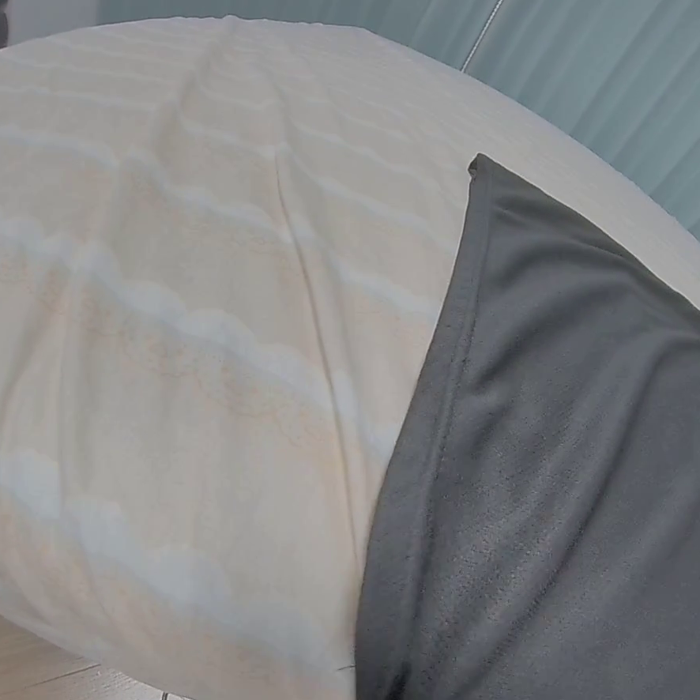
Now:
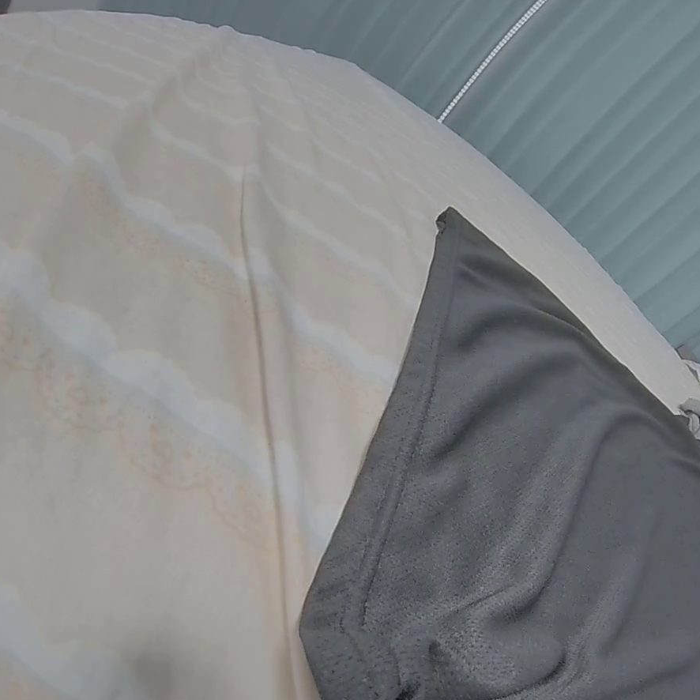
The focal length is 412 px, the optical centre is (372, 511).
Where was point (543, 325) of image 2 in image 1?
[588, 258]
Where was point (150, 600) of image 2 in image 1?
[233, 506]
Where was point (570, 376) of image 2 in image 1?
[620, 305]
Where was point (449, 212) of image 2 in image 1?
[480, 158]
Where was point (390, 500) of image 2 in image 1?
[441, 418]
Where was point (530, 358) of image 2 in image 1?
[575, 289]
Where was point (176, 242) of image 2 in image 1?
[224, 219]
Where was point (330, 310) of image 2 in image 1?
[371, 260]
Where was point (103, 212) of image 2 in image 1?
[154, 202]
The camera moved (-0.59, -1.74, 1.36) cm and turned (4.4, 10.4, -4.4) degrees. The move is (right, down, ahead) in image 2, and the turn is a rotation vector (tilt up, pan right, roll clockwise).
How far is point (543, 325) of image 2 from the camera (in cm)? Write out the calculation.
Match in image 1: (588, 258)
Lens distortion: too large to triangulate
Estimated depth ≈ 29.8 cm
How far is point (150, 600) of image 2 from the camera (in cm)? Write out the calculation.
Match in image 1: (233, 506)
Lens distortion: too large to triangulate
Estimated depth ≈ 8.8 cm
